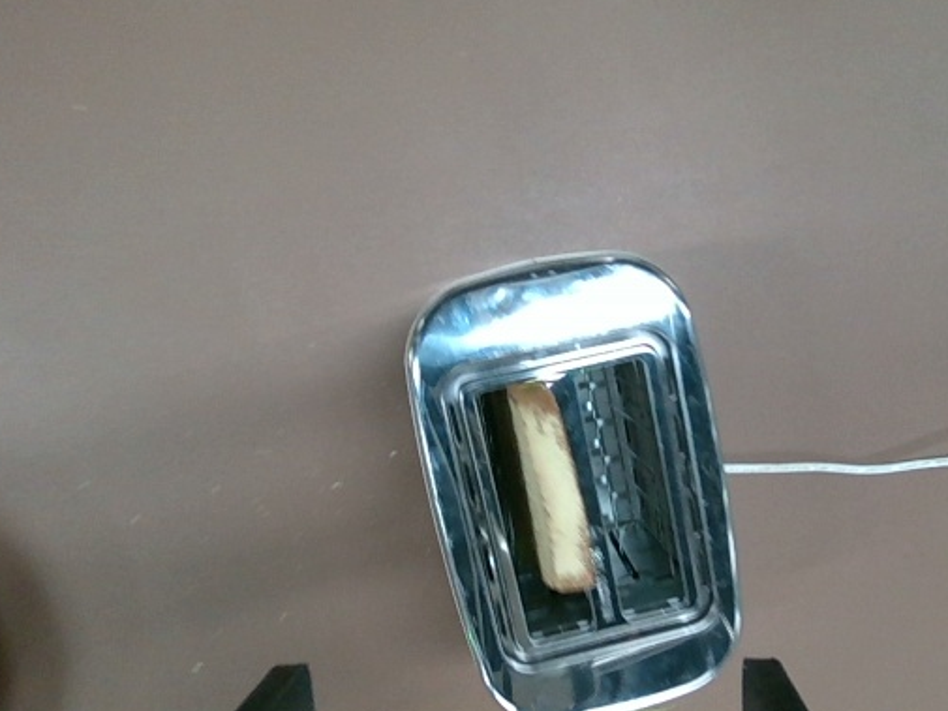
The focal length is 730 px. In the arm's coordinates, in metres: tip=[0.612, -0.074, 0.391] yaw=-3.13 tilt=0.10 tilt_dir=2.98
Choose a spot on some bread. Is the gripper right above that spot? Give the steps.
Bread: pixel (549, 488)
Spot straight below the gripper: (512, 466)
Error right in the picture ≈ 0.019 m
Error up in the picture ≈ -0.008 m
Picture right, in the arm's axes = (cos(yaw), sin(yaw)) = (cos(-3.13), sin(-3.13)) = (-1.000, -0.012)
Picture up, in the arm's axes = (-sin(yaw), cos(yaw)) = (0.012, -1.000)
Move = error right * picture right + error up * picture up = 0.019 * (-1.000, -0.012) + (-0.008) * (0.012, -1.000) = (-0.019, 0.008) m
Goal = tip + move = (0.612, -0.074) + (-0.019, 0.008) = (0.593, -0.066) m
Distance to move = sqrt((-0.019)^2 + 0.008^2) = 0.021 m
Lined up (within 0.02 m)? 0.021 >= 0.02, so no
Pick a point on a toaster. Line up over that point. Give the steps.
Toaster: pixel (567, 314)
Spot straight below the gripper: (512, 466)
Error right in the picture ≈ 0.029 m
Error up in the picture ≈ 0.081 m
Picture right, in the arm's axes = (cos(yaw), sin(yaw)) = (cos(-3.13), sin(-3.13)) = (-1.000, -0.012)
Picture up, in the arm's axes = (-sin(yaw), cos(yaw)) = (0.012, -1.000)
Move = error right * picture right + error up * picture up = 0.029 * (-1.000, -0.012) + 0.081 * (0.012, -1.000) = (-0.028, -0.081) m
Goal = tip + move = (0.612, -0.074) + (-0.028, -0.081) = (0.584, -0.155) m
Distance to move = sqrt((-0.028)^2 + (-0.081)^2) = 0.086 m
Lined up to begin with (within 0.02 m)? 0.086 >= 0.02, so no
